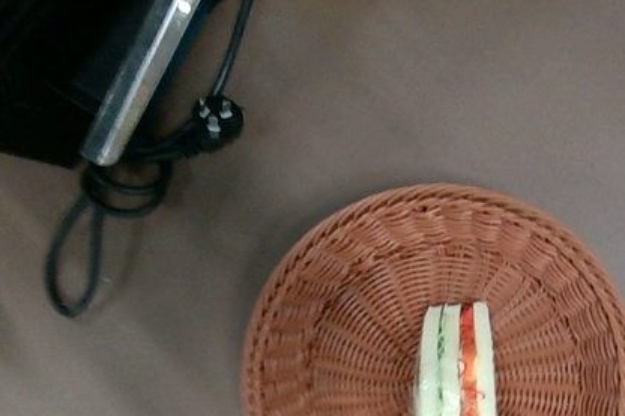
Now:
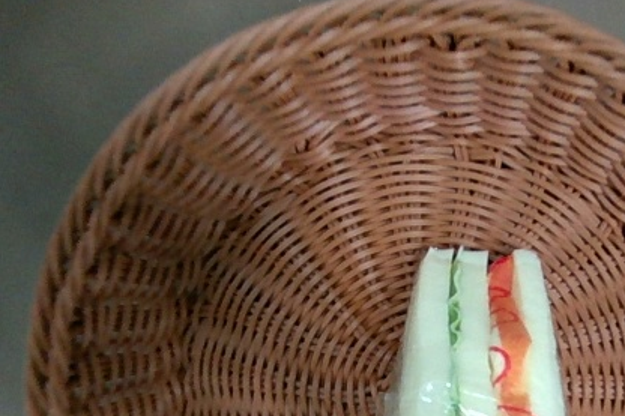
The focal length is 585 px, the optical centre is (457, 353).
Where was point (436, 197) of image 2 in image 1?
[431, 277]
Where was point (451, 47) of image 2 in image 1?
[425, 208]
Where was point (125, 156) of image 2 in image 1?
[276, 286]
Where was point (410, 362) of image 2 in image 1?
[420, 370]
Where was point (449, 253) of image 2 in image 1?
[439, 308]
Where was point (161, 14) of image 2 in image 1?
[277, 198]
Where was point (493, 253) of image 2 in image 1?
[465, 304]
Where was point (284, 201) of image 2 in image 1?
[351, 290]
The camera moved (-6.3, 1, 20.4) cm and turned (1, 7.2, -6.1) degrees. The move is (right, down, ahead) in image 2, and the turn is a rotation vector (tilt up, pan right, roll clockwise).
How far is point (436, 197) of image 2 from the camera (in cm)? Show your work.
Match in image 1: (431, 277)
Lens distortion: small
Without the rotation = (431, 277) rotated by (-1, -7.2, 6.1) degrees = (365, 280)
Shift in y = 280 - 197 = 83 px
Pixels from centre = 280 - 353 = -73 px
Depth = (focal length * move down - pixels from centre * move ahead) / shift = (585 * 1 - (-73) * 20.4) / 83 = (585 - (-1489.2)) / 83 = 2074.2 / 83 = 25.0 cm
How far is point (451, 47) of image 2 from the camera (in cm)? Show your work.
Match in image 1: (425, 208)
Lens distortion: small
Without the rotation = (425, 208) rotated by (-1, -7.2, 6.1) degrees = (366, 210)
Shift in y = 210 - 47 = 163 px
Pixels from centre = 210 - 353 = -143 px
Depth = (focal length * move down - pixels from centre * move ahead) / shift = (585 * 1 - (-143) * 20.4) / 163 = (585 - (-2917.2)) / 163 = 3502.2 / 163 = 21.5 cm
